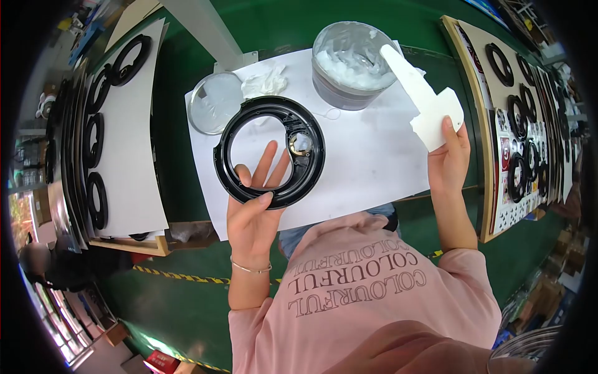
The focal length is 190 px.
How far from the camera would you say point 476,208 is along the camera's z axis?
0.329 metres

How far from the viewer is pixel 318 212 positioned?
0.345m

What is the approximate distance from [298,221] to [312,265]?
10.2 centimetres

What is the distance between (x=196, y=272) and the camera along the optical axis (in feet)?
3.822

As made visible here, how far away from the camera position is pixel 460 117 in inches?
7.20

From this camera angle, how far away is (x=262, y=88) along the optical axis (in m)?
0.291

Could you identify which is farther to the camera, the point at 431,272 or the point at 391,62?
the point at 431,272

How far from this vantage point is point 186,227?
0.822m

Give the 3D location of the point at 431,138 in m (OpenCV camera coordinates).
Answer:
(0.175, -0.067, 0.213)

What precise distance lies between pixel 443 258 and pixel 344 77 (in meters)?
0.343

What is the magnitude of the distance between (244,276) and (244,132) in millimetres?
245

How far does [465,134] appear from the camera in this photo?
0.636 feet

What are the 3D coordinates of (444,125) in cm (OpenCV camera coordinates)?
(18.4, -8.0, 19.0)

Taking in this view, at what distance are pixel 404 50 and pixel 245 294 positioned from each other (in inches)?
22.86

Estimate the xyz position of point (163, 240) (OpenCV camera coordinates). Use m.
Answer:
(-0.310, 0.119, 0.329)

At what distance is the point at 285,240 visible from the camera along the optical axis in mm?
519

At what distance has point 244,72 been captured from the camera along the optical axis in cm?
30.7

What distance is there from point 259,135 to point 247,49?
2.130 feet

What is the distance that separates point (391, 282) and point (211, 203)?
342mm
